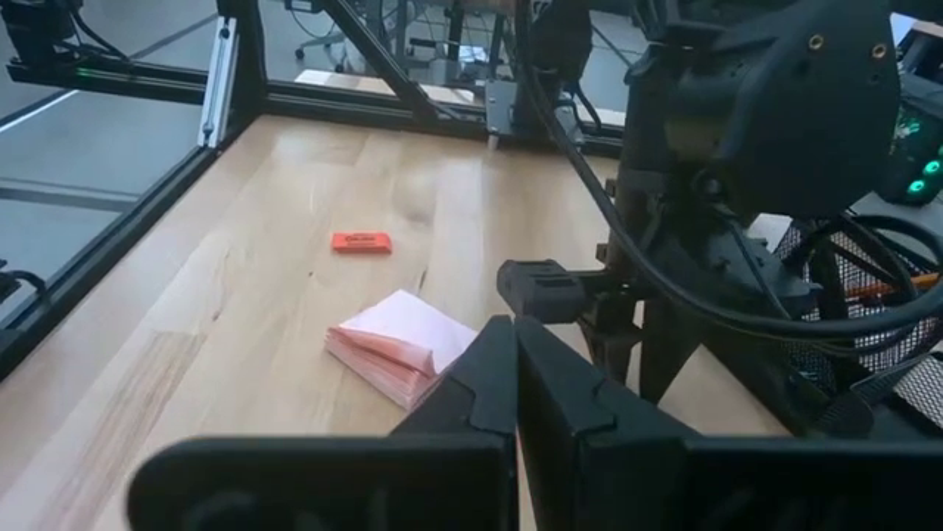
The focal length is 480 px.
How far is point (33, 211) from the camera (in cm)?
155.3
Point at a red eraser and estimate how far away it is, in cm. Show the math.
Position in the image: (348, 242)
Edges: (332, 242), (391, 242)
Size in pixels = 391 - 332 = 59 px
Actual size ≈ 4.9 cm
Distance = focal length × actual size / size in pixels = 480 × 4.9 / 59 = 39.9 cm
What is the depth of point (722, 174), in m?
0.187
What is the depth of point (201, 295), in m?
0.342
